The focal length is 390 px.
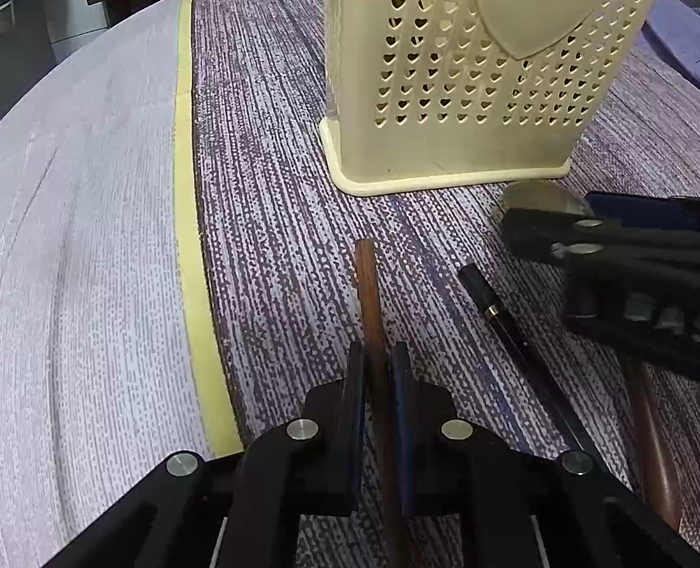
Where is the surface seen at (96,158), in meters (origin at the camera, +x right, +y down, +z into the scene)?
(-0.146, -0.067, 0.181)

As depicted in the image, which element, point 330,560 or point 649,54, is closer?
point 330,560

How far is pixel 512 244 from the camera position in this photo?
131 millimetres

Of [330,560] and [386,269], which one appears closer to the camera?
[330,560]

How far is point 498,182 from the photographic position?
0.181 metres

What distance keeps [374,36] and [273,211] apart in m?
0.085

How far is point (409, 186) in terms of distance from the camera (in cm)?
17.2

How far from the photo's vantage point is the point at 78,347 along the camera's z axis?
127mm

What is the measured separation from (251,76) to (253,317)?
0.546ft

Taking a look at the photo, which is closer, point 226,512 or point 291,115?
point 226,512

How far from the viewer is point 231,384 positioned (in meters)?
0.127

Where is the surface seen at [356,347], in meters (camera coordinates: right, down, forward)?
(0.002, 0.019, 0.119)

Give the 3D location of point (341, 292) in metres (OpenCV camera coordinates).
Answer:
(-0.003, 0.003, 0.146)

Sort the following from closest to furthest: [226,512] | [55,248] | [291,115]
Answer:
[226,512]
[55,248]
[291,115]

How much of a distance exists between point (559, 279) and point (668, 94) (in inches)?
13.45

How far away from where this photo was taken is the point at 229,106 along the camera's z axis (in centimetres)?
20.7

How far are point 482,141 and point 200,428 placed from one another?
0.522ft

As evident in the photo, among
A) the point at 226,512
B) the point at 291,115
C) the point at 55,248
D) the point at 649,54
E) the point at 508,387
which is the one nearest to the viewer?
the point at 226,512

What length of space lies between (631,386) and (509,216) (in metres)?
0.088

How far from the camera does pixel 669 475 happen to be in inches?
3.76

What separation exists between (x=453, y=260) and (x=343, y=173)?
6.1cm

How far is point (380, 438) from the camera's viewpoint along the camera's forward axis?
4.62 inches

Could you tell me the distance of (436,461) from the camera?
0.073m
